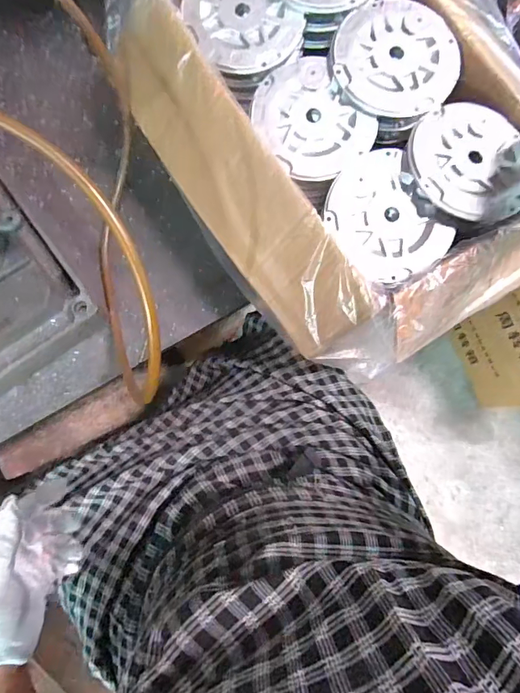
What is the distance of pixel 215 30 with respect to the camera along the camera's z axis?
1.578 ft

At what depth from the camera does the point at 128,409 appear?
0.96m

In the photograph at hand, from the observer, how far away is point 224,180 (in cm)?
46.9

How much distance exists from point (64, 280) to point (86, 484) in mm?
282

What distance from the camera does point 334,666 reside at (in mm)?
209

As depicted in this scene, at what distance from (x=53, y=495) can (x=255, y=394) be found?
0.878ft

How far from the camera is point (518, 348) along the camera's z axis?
105.9 cm

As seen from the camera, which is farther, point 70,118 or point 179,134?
point 70,118

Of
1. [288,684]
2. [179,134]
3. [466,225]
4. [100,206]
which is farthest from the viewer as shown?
[179,134]

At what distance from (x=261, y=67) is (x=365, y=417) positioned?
430 mm

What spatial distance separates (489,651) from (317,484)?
0.905ft

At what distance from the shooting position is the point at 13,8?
675 mm

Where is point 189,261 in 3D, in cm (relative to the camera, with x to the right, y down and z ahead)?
(-10.0, -12.1, 62.2)

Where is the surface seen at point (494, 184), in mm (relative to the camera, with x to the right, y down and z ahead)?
(243, -167, 440)

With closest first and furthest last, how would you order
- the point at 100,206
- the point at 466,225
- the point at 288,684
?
the point at 288,684 → the point at 100,206 → the point at 466,225

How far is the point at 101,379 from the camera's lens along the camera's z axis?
1.993ft

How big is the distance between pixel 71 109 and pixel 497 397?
1241 mm

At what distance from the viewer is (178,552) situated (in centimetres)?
41.6

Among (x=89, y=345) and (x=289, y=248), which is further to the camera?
(x=89, y=345)

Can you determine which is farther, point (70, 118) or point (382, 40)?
point (70, 118)

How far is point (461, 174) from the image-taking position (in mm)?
441

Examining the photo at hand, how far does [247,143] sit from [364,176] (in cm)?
12.7

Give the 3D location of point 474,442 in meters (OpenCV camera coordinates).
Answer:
(0.671, 0.301, 1.317)
